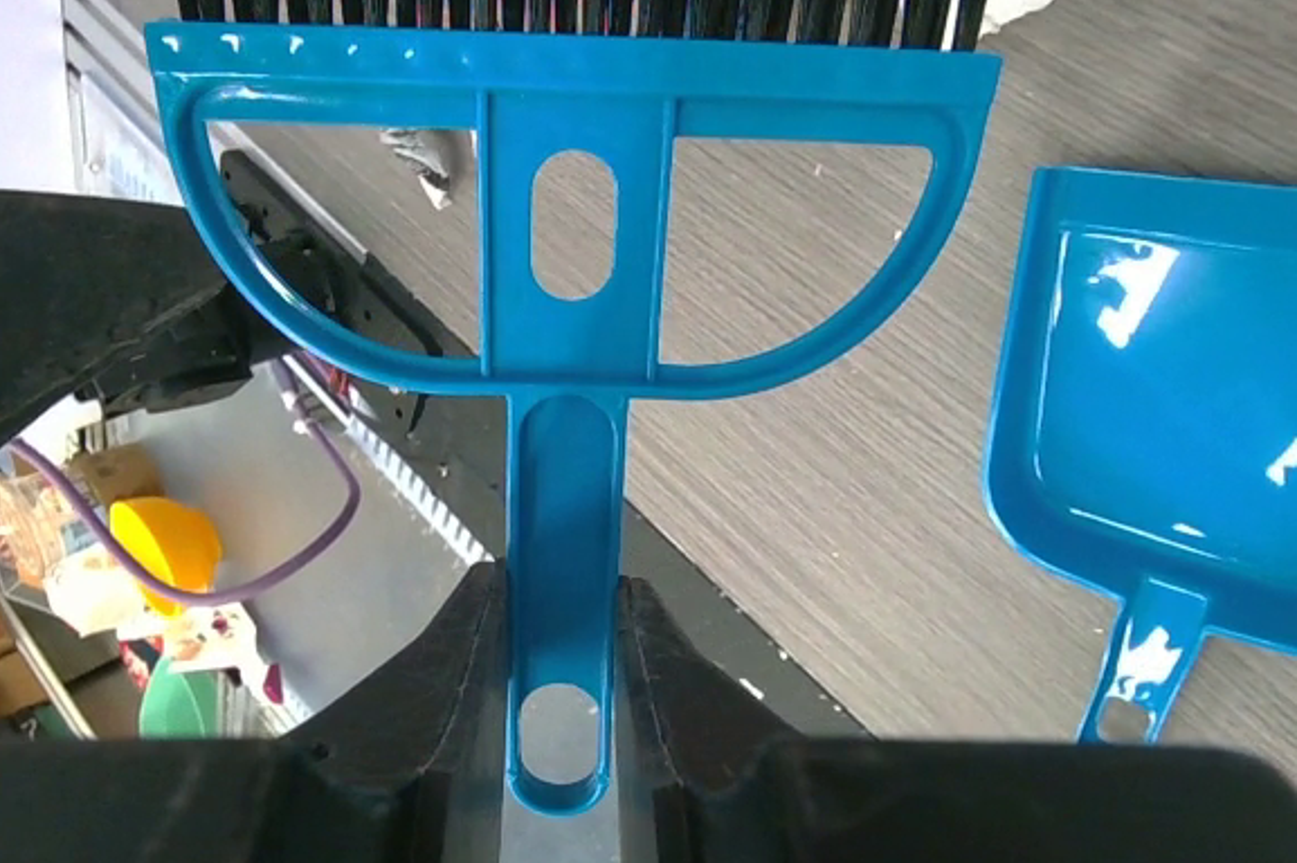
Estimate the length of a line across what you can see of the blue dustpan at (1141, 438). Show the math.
Actual size ≈ 15.6 cm
Edge pixels: (1141, 176), (1141, 706)
Size in the image = 706 − 176 = 530 px
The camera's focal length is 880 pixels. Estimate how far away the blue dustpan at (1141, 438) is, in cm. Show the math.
Depth = focal length × actual size ÷ size in the image = 880 × 15.6 ÷ 530 = 25.9 cm
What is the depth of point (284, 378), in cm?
57.5
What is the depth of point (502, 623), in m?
0.11
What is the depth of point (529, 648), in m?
0.14
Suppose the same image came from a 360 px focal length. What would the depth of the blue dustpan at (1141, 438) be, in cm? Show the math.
Depth = focal length × actual size ÷ size in the image = 360 × 15.6 ÷ 530 = 10.6 cm
